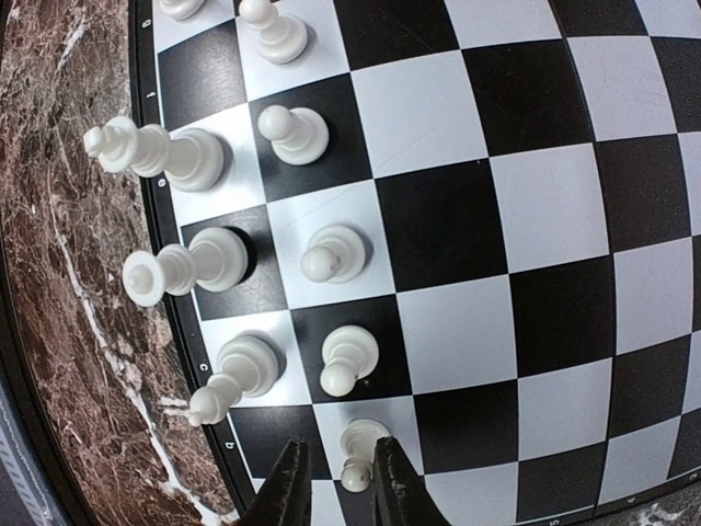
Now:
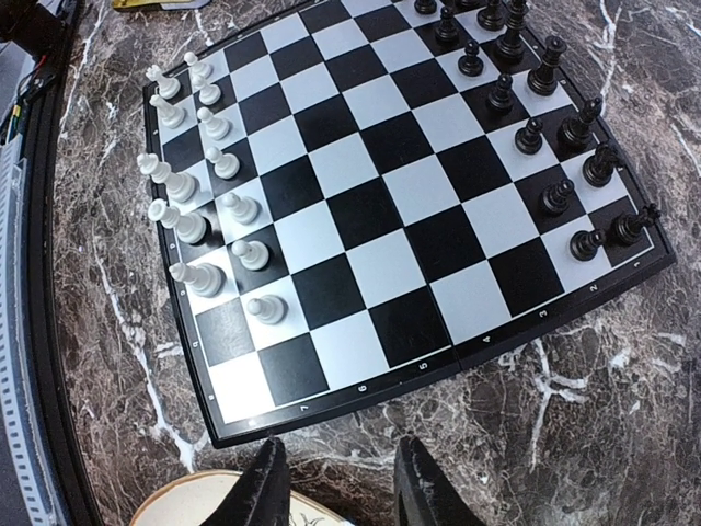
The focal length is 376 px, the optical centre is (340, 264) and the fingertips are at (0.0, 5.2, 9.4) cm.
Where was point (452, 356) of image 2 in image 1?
[590, 514]
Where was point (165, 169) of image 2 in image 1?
[159, 146]
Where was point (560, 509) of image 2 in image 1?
out of view
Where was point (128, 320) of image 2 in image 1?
[113, 347]
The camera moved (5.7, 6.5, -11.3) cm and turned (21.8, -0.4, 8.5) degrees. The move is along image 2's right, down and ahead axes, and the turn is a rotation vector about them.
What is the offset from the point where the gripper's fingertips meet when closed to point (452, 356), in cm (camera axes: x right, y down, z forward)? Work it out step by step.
Same point in image 1: (590, 514)
Lens distortion: too large to triangulate
Depth ≈ 17.1 cm
Right of the camera ≈ 5.4 cm
Down from the camera ≈ 4.4 cm
Offset = (right, down, depth) − fingertips = (5.4, 4.4, 17.1) − (0.0, 5.2, 9.4) = (5.4, -0.8, 7.7) cm
Is that point where the fingertips would close? no
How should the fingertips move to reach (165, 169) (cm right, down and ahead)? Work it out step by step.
Same point in image 1: (159, 146)
Lens distortion: large, but it mostly cancels out here
Corrected for the turn = (159, 146) rotated by (-21.8, 0.4, -8.5) degrees = (163, 319)
Shift in y = 319 − 169 = 150 px
Pixels from centre = 319 − 264 = 55 px
Depth = (focal length × move down − pixels from centre × move ahead) / shift = (376 × 6.5 − 55 × (-11.3)) / 150 = (2444 − (-621.5)) / 150 = 3065.5 / 150 = 20.4 cm
Right of the camera ≈ -10.5 cm
Down from the camera ≈ -5.7 cm
Offset = (right, down, depth) − fingertips = (-10.5, -5.7, 20.4) − (0.0, 5.2, 9.4) = (-10.5, -10.9, 11.0) cm
Is that point where the fingertips would close? no
